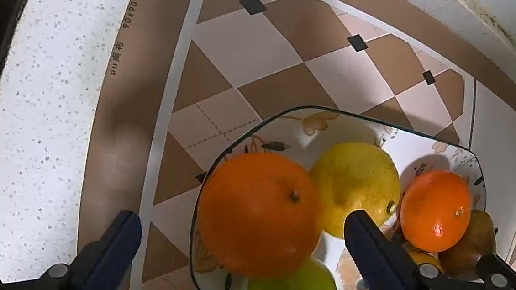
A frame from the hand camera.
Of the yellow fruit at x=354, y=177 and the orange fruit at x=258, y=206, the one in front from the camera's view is the orange fruit.
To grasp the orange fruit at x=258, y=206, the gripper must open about 5.7 cm.
